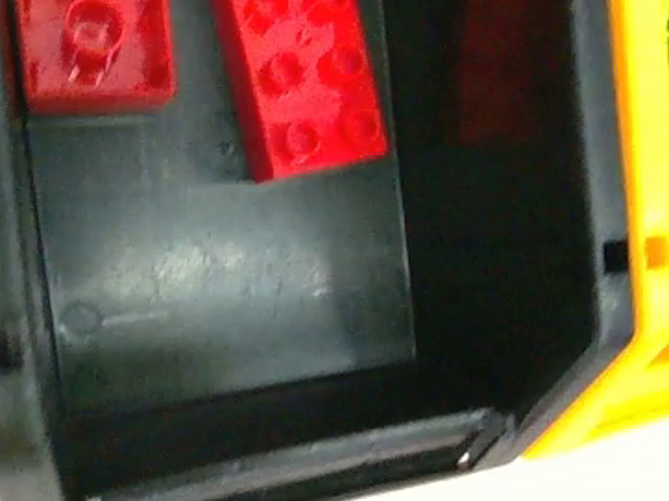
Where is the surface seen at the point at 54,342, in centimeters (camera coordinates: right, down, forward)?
(-6.9, 2.3, 17.7)

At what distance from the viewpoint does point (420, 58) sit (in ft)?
0.645

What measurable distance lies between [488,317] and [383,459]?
4.4 cm

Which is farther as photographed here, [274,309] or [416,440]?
[274,309]

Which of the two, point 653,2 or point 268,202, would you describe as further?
point 268,202

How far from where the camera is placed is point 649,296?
0.145 meters

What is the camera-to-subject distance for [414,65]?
199 mm

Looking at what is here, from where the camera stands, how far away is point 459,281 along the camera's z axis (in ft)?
0.630

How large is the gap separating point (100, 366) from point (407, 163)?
10.0 centimetres

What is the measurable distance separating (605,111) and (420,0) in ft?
0.226

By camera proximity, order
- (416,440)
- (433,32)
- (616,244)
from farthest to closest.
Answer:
(433,32) → (416,440) → (616,244)

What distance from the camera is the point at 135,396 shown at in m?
0.184

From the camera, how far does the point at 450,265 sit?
194mm

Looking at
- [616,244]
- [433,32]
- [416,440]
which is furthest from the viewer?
[433,32]

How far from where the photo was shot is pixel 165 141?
18.7cm

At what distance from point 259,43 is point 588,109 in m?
0.079

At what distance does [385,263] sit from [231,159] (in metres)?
0.053

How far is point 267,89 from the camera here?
0.580 feet

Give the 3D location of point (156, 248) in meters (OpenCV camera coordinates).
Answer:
(-0.046, 0.000, 0.186)

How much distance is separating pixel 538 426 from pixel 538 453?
23 millimetres

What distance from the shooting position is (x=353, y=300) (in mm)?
206

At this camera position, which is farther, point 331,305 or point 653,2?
point 331,305

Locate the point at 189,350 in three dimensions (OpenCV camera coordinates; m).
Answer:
(-0.038, 0.026, 0.189)
